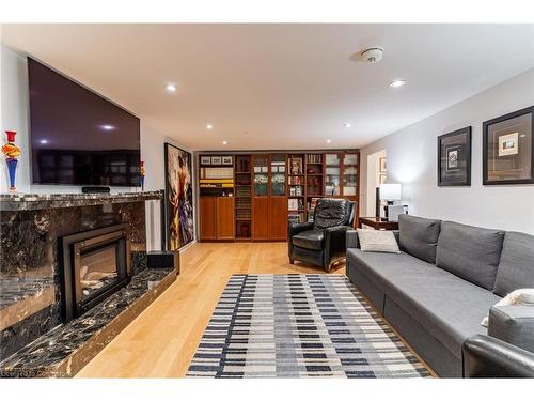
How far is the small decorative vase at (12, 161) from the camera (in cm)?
150.9
